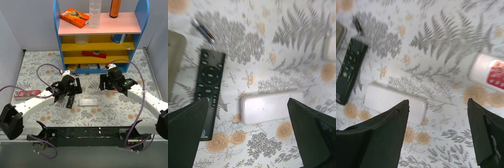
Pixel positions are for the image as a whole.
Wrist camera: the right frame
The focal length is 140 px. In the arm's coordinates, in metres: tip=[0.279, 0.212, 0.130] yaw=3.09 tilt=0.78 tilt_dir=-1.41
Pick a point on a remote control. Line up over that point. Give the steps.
Remote control: pixel (392, 101)
Spot straight below the gripper: (452, 88)
Gap right in the image ≈ -0.121 m
Gap up in the image ≈ -0.027 m
Image right, in the arm's axes = (cos(yaw), sin(yaw)) = (cos(3.09), sin(3.09)) = (-0.999, 0.052)
Image up, in the arm's axes = (-sin(yaw), cos(yaw)) = (-0.052, -0.999)
Move = gap right × image right + gap up × image up = -0.121 × (-0.999, 0.052) + (-0.027) × (-0.052, -0.999) = (0.122, 0.021) m
Target = tip + move = (0.279, 0.212) + (0.122, 0.021) = (0.401, 0.233) m
Length of the move = √(0.122² + 0.021²) = 0.124 m
Lined up before moving (within 0.02 m)? 0.124 ≥ 0.02, so no
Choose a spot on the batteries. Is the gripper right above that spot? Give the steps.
Batteries: pixel (357, 24)
Spot straight below the gripper: (452, 88)
Gap right in the image ≈ -0.202 m
Gap up in the image ≈ 0.133 m
Image right, in the arm's axes = (cos(yaw), sin(yaw)) = (cos(3.09), sin(3.09)) = (-0.999, 0.052)
Image up, in the arm's axes = (-sin(yaw), cos(yaw)) = (-0.052, -0.999)
Move = gap right × image right + gap up × image up = -0.202 × (-0.999, 0.052) + 0.133 × (-0.052, -0.999) = (0.195, -0.143) m
Target = tip + move = (0.279, 0.212) + (0.195, -0.143) = (0.474, 0.069) m
Length of the move = √(0.195² + (-0.143)²) = 0.242 m
Lined up (within 0.02 m)? 0.242 ≥ 0.02, so no
